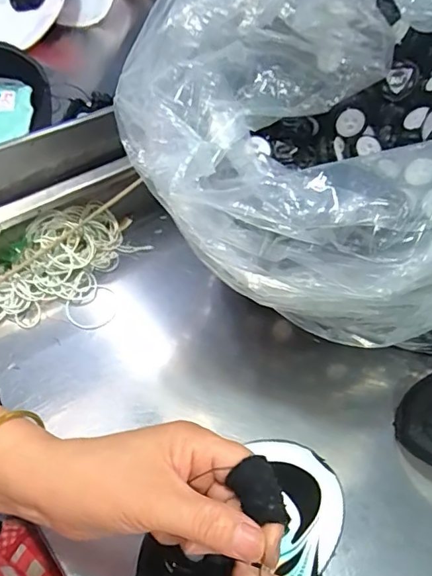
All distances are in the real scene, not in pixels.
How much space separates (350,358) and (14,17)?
70.2 centimetres

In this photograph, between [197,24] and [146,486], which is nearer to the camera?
[146,486]

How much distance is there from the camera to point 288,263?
32.7 cm

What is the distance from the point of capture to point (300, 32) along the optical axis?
38.4 cm

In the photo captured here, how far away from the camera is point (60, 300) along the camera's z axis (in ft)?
1.60

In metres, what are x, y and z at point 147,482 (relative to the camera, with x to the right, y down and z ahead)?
(-0.033, 0.094, 0.224)

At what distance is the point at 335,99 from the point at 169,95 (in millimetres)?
121

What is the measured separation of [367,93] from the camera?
0.40 m

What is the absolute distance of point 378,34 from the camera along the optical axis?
1.245 ft

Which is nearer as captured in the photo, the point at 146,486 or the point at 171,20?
the point at 146,486

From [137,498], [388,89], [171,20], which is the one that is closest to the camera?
[137,498]

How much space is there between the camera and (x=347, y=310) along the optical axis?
0.35 metres

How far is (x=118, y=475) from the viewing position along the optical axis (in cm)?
22.6

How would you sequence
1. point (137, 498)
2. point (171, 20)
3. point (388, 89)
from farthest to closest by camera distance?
1. point (388, 89)
2. point (171, 20)
3. point (137, 498)

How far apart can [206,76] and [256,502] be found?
10.86 inches

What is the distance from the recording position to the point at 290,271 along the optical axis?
32.7 centimetres

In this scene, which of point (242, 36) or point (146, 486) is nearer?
point (146, 486)

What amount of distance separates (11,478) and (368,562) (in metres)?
0.27

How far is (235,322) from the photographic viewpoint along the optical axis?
51.2 cm

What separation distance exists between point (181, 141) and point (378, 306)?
16.7 centimetres

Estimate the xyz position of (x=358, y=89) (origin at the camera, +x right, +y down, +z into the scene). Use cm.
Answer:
(9.9, -13.2, 38.9)

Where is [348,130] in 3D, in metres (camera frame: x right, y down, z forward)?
(0.095, -0.107, 0.396)
